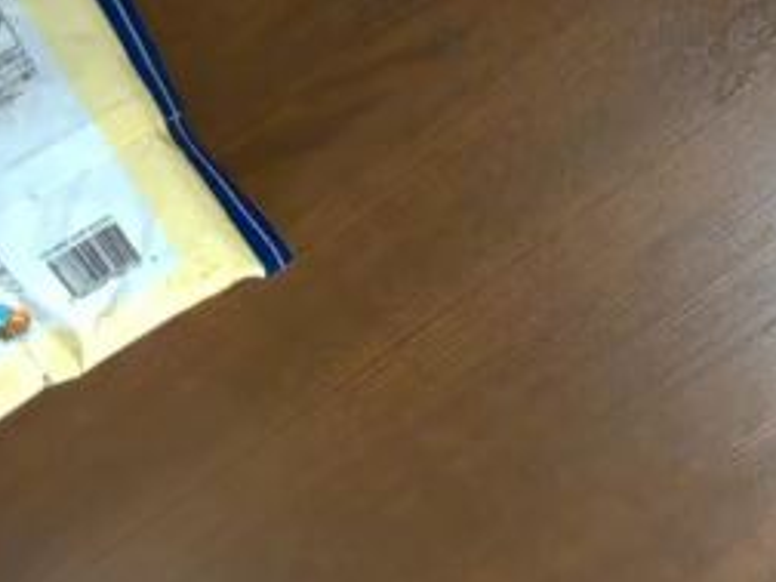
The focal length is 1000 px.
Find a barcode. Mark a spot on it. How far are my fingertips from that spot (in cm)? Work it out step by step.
Where the fingertips would meet: pixel (450, 570), depth: about 9.5 cm
Barcode: pixel (97, 257), depth: about 30.9 cm
Ahead = object depth - fingertip depth = 30.9 - 9.5 = 21.4 cm
Right of the fingertips: about -11.0 cm
Down from the fingertips: about -1.8 cm
Total distance = sqrt(ahead^2 + right^2 + down^2) = sqrt(21.4^2 + (-11.0)^2 + (-1.8)^2) = 24.1 cm
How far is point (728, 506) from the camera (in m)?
0.378
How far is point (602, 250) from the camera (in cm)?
35.3
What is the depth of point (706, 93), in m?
0.345
